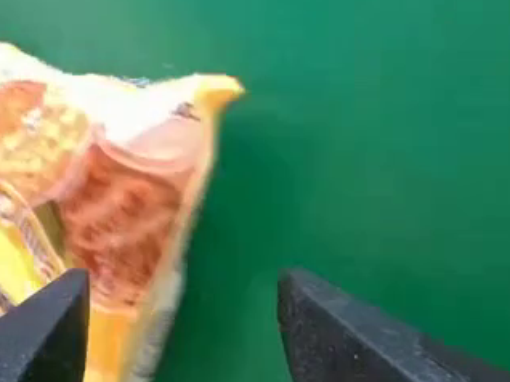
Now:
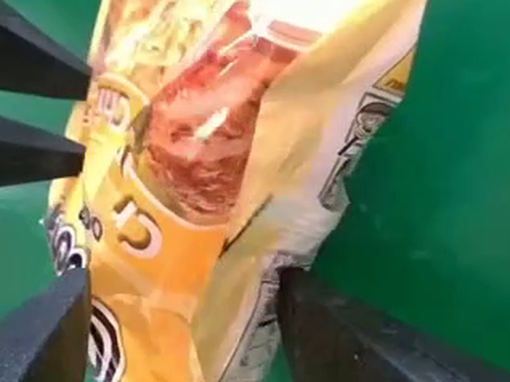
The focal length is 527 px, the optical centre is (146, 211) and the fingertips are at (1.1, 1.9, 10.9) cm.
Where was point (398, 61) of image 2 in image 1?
[204, 179]
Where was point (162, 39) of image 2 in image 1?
[29, 150]
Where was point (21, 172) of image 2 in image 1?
out of view
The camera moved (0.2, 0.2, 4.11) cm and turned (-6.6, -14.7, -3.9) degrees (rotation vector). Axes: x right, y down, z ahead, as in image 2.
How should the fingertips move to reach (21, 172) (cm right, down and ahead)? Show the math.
In image 1: out of view, so can't triangulate
Estimated depth ~ 15.9 cm
Right of the camera = (x - centre x) * depth / focal length = (21 - 146) * 15.9 / 527 = -3.8 cm
Down from the camera = (y - centre y) * depth / focal length = (172 - 211) * 15.9 / 527 = -1.2 cm
From the fingertips = (right, down, depth) - fingertips = (-3.8, -1.2, 15.9) - (1.1, 1.9, 10.9) = (-4.9, -3.1, 5.0) cm
If I closed now, would that point be between the fingertips? no
